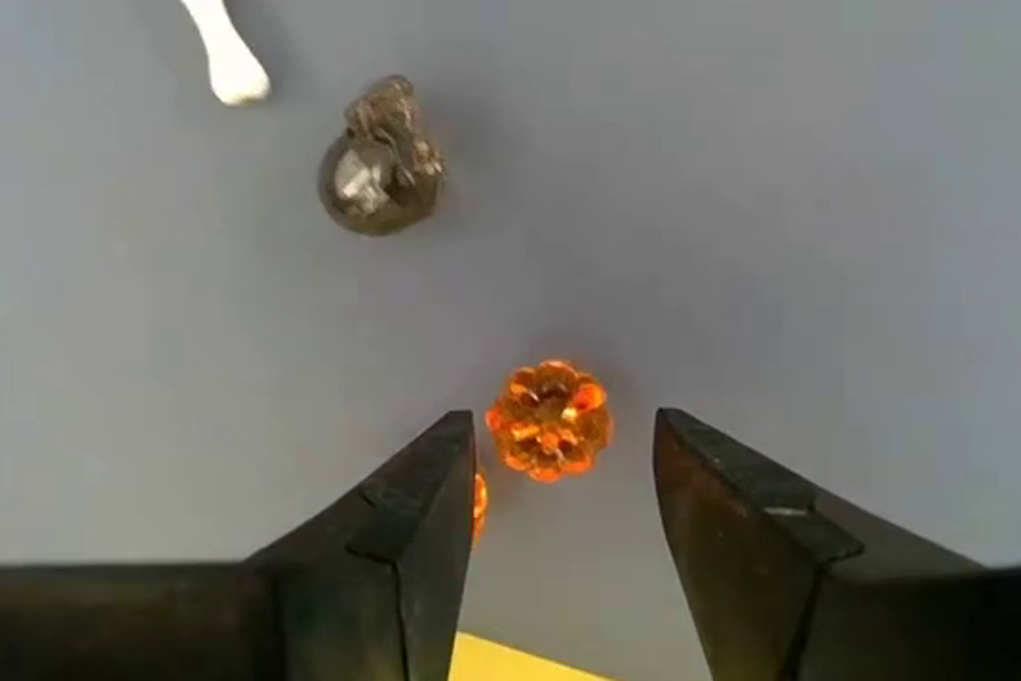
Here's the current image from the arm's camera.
estimated width of the small orange translucent plastic pumpkin ... 0.022 m
the dark grey skull measured width ... 0.020 m
Euclidean distance the small orange translucent plastic pumpkin at pixel (x=548, y=419) to the white bone at pixel (x=227, y=50) ... 0.084 m
estimated depth of the plain grey-blue table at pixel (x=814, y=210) ... 0.107 m
